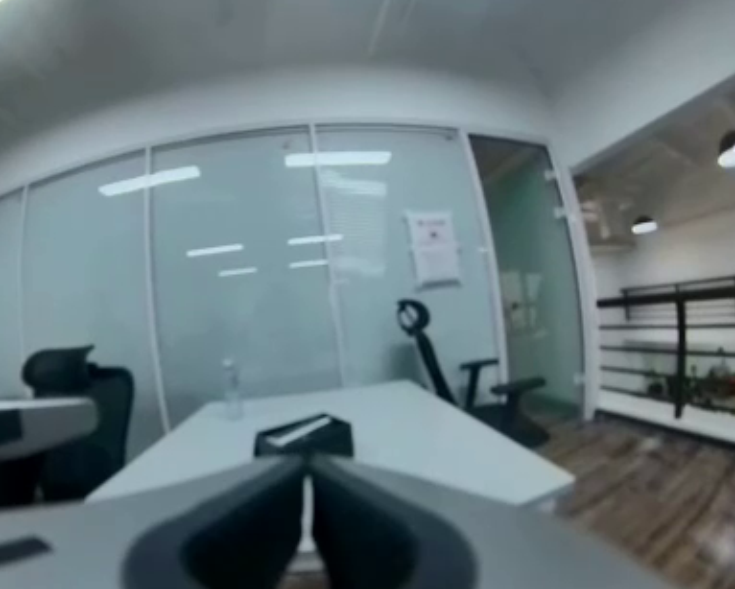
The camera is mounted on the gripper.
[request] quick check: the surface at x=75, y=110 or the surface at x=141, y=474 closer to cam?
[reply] the surface at x=141, y=474
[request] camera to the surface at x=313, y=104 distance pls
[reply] 182 centimeters
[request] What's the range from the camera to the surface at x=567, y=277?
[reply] 225 centimeters
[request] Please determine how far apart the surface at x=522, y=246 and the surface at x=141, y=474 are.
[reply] 259 centimeters
